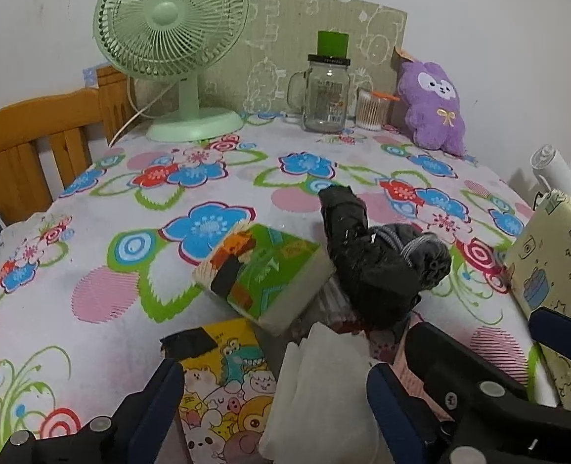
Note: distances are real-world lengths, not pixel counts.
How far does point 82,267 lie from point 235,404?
18.1 centimetres

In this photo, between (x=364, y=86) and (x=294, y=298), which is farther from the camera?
(x=364, y=86)

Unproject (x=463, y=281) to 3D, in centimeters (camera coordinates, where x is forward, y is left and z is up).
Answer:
(22.5, -15.2, -3.6)

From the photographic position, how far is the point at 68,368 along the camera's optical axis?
137 mm

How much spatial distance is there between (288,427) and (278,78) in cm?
62.8

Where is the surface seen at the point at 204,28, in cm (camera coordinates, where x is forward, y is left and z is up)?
(33.3, 10.1, 27.9)

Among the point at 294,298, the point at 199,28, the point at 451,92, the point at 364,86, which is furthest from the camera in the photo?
the point at 364,86

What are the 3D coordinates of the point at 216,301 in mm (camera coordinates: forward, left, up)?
(192, 45, -45)

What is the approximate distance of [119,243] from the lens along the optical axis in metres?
0.236

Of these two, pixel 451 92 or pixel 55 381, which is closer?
pixel 55 381

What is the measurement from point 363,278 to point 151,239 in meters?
0.175

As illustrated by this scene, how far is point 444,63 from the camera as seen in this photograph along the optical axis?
0.556 meters

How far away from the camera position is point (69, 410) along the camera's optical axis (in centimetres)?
11.5

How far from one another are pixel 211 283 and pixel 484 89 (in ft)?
2.589

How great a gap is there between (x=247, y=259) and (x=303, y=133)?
385mm

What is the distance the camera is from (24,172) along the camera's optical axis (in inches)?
22.22

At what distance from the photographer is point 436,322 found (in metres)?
0.187

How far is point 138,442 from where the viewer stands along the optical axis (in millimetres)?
55

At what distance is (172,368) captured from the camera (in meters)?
0.090

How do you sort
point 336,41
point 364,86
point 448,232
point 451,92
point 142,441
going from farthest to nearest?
point 364,86 > point 451,92 > point 336,41 > point 448,232 > point 142,441

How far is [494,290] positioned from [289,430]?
225 millimetres

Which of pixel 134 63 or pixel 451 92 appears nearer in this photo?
pixel 134 63

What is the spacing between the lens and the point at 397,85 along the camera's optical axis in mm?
594
